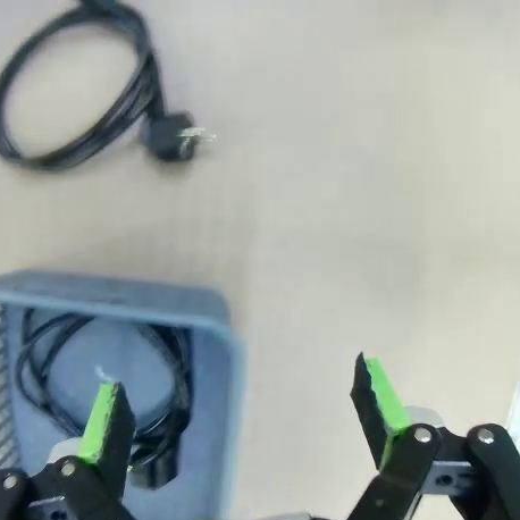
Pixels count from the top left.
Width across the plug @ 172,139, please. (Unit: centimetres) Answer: approximately 3.9 cm
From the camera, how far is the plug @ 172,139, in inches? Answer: approximately 11.1 in
